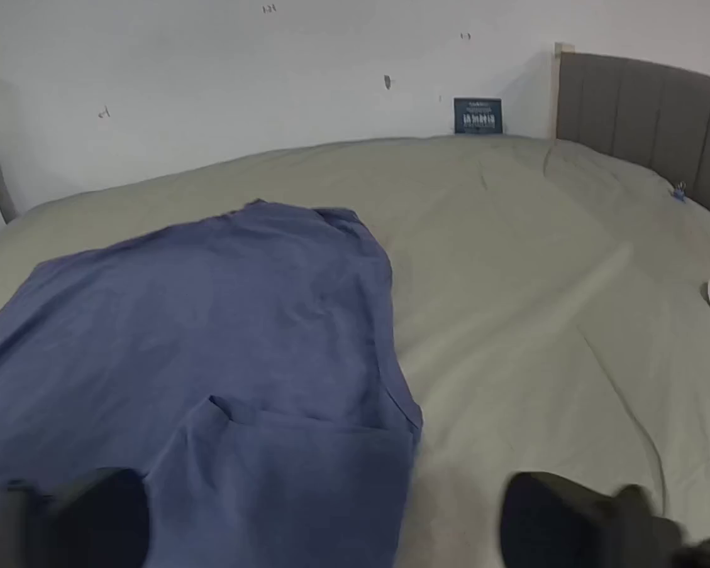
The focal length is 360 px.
Estimate depth: pixel column 643, row 352. Use mm.
279 millimetres.
distance from camera to pixel column 355, row 180? Use mm.
695 millimetres.
What distance is pixel column 397, row 406 from the camera at? Use mm.
261 millimetres.
Which is the closer of the two, pixel column 116, row 188 or pixel column 525, row 375?
Pixel column 525, row 375.
Measure how far pixel column 355, row 180 and pixel column 397, row 406 are from each other. Use mm.
528 millimetres.
Would pixel column 559, row 421 be farther from the viewpoint than pixel column 292, row 12?
Nope.
Quick check: how far is pixel column 559, row 421 from pixel column 292, row 12? Use mm.
1184 millimetres.
